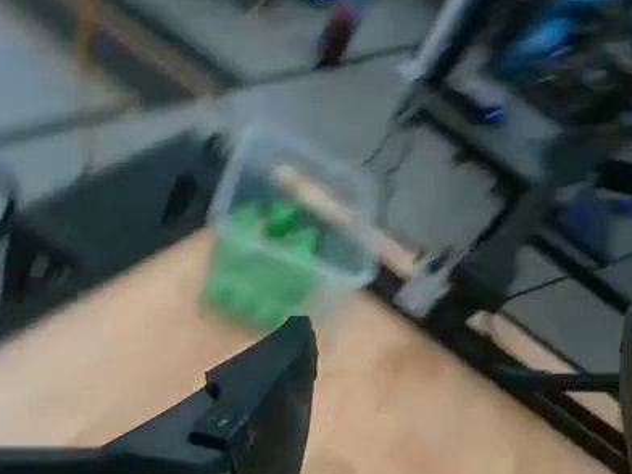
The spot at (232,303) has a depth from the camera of 25.0 in.
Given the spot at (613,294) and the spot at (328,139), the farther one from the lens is the spot at (328,139).
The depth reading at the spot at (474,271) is 28.4 in.
